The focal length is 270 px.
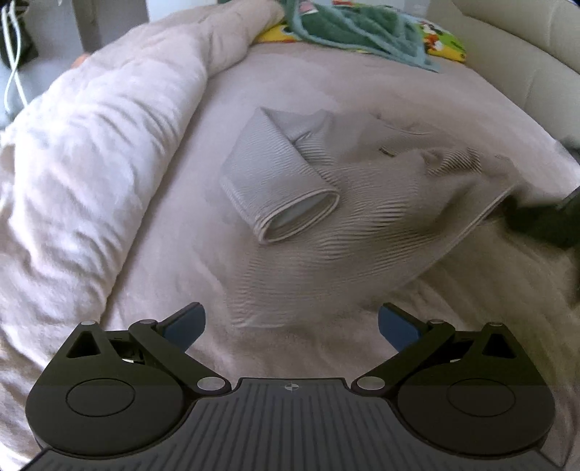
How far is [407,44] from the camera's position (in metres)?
0.729

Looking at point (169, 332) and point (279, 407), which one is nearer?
point (279, 407)

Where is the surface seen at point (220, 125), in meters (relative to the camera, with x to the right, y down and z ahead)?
(-0.130, -0.202, 0.421)

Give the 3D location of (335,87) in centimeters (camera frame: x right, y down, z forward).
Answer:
(8.9, -35.2, 53.1)

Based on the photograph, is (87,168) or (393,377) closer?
(393,377)

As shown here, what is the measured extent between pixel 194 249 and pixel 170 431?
240 millimetres

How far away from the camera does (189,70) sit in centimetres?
40.5

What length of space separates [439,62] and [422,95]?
0.538m

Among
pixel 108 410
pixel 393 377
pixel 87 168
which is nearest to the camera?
pixel 108 410

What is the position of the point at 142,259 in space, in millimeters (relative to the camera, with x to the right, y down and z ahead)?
(-162, 18, 252)

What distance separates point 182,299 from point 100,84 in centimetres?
39.8

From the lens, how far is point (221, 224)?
28.9cm

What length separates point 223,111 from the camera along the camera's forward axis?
45.6cm

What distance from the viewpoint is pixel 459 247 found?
0.863 feet

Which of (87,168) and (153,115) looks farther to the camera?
(153,115)

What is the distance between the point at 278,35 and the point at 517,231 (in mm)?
1020

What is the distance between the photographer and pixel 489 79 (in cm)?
76.8

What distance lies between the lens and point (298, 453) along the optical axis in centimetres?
3.9

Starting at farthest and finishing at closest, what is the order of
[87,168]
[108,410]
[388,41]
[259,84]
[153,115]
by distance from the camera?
1. [388,41]
2. [259,84]
3. [153,115]
4. [87,168]
5. [108,410]

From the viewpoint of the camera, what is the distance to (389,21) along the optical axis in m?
0.753

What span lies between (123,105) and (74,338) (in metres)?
0.338

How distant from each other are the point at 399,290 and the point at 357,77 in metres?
0.585

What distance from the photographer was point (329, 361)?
0.655 feet
